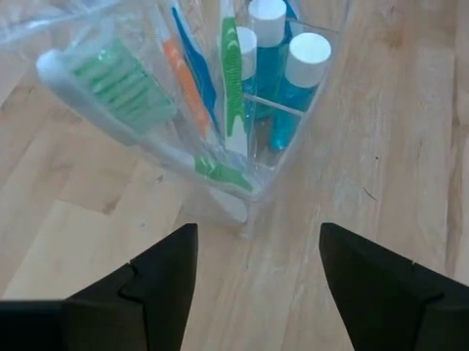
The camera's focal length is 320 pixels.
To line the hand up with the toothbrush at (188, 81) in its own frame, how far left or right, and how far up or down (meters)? The gripper should go 0.032 meters to the left and 0.047 meters up.
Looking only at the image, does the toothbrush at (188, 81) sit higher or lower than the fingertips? In the image, the toothbrush at (188, 81) appears higher than the fingertips.
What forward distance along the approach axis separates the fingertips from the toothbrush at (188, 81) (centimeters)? Estimated 8.0 centimeters.
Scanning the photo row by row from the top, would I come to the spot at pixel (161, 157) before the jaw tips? Yes.
